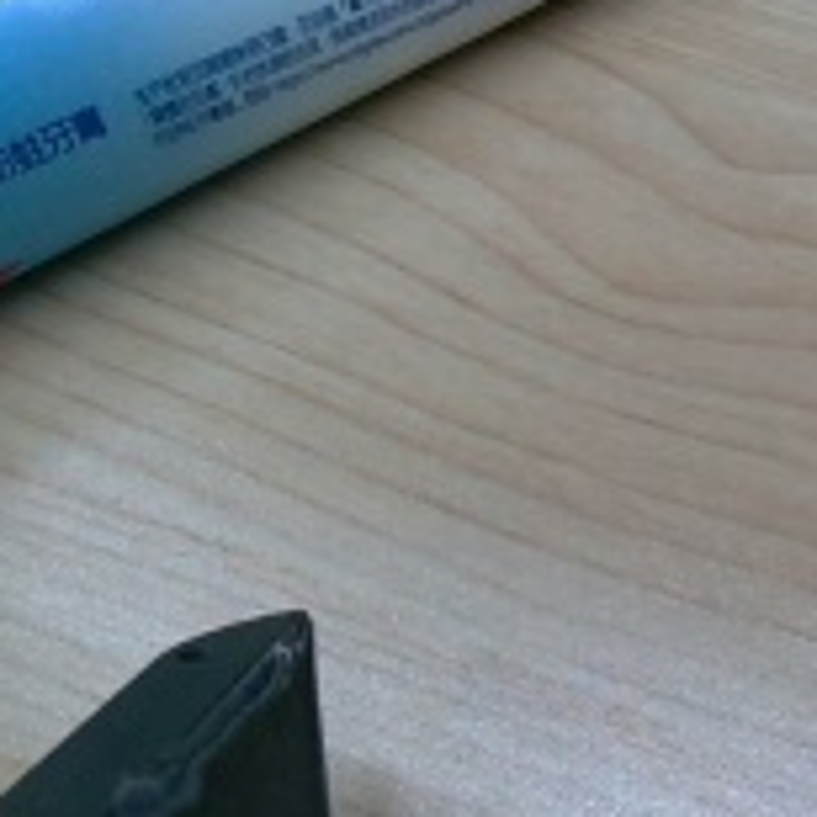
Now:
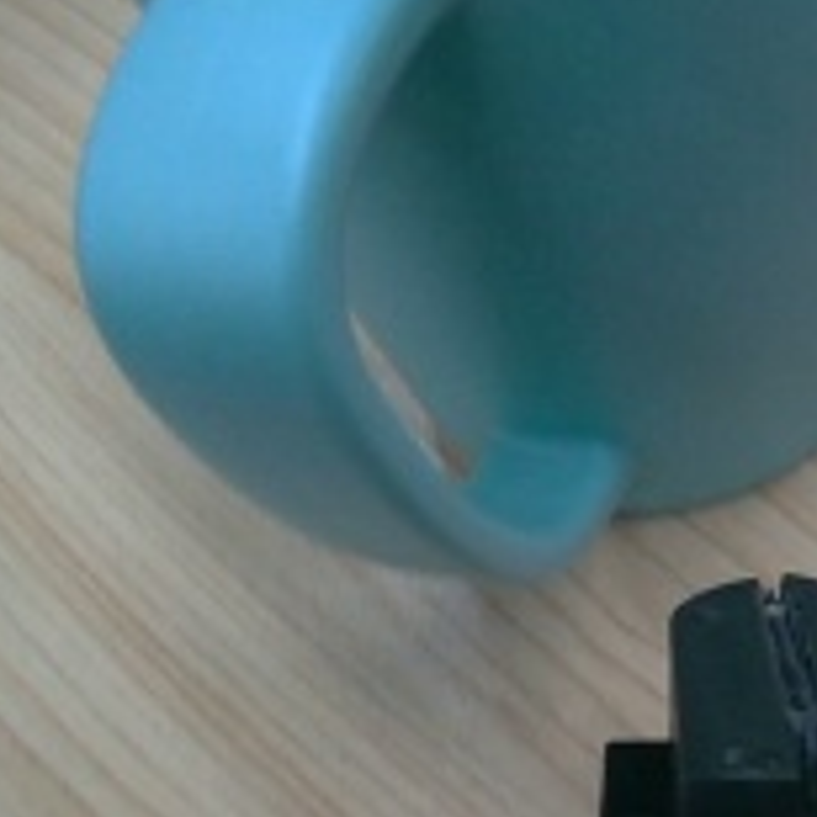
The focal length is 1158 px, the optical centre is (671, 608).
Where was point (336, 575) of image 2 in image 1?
out of view
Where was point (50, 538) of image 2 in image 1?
out of view
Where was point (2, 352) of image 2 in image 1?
out of view
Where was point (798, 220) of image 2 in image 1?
out of view
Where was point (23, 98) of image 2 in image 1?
out of view
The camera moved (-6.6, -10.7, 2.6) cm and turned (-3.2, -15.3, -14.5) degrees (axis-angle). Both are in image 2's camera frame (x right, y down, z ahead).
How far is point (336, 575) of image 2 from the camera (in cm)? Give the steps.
Match in image 1: out of view, so can't triangulate
Depth by eye ≈ 16.1 cm
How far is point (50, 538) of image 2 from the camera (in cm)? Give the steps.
Match in image 1: out of view, so can't triangulate
Depth by eye ≈ 17.1 cm
